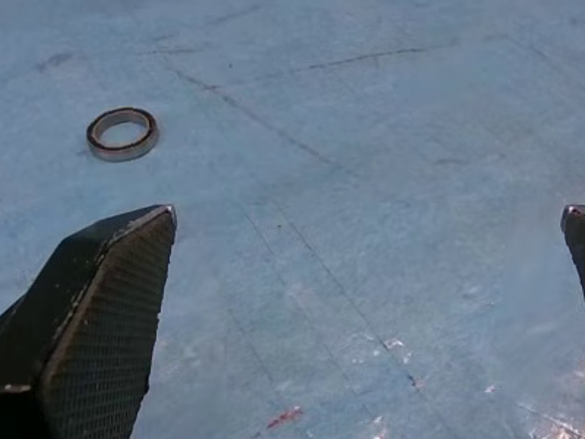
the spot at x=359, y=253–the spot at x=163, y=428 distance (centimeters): 6
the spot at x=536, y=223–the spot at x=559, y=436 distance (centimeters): 6
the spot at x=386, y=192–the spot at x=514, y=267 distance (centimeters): 4
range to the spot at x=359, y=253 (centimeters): 15
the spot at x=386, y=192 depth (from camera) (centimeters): 16
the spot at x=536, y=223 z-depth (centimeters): 16
